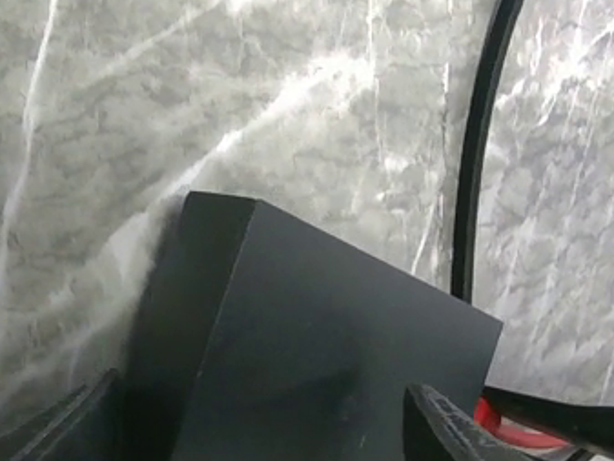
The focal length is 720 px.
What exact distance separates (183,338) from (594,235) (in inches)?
8.71

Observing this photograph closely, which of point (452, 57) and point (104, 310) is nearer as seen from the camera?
point (104, 310)

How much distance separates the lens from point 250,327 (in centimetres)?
14.5

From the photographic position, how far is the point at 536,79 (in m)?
0.267

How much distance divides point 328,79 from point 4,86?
0.087 metres

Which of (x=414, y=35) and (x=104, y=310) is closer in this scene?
(x=104, y=310)

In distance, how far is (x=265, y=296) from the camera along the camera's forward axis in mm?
147

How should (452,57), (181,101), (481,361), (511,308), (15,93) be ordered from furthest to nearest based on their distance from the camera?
(511,308)
(452,57)
(481,361)
(181,101)
(15,93)

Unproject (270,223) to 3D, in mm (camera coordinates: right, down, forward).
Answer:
(-8, -1, 147)

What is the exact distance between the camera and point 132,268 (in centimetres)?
16.0

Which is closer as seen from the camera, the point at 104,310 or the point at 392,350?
the point at 104,310

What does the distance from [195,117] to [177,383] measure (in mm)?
64

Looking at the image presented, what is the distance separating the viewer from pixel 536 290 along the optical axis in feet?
0.913

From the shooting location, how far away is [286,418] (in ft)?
0.504

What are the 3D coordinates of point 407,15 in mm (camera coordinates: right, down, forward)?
(29, -62, 217)

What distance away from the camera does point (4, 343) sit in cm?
14.1

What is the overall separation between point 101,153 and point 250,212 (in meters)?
0.036

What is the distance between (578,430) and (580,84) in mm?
149

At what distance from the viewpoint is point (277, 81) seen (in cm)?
18.5

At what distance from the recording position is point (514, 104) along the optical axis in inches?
10.17

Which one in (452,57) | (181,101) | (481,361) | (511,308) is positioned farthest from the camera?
(511,308)

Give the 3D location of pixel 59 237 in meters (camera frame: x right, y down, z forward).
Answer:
(-0.052, 0.002, 0.148)

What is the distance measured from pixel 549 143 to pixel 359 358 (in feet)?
0.488
